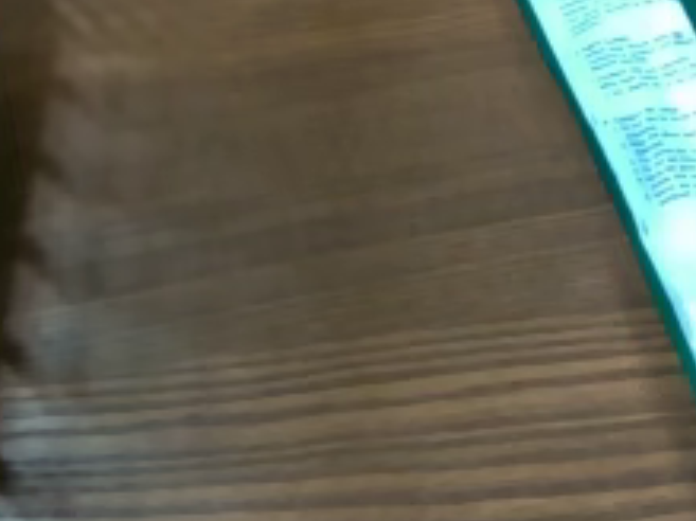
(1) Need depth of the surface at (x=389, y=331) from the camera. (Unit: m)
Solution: Maybe 0.325 m.
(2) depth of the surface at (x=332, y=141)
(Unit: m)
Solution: About 0.366 m from the camera.
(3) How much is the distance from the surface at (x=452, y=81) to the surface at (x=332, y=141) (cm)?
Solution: Around 5.0 cm, point to point.
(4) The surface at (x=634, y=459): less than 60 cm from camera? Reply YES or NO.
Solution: YES
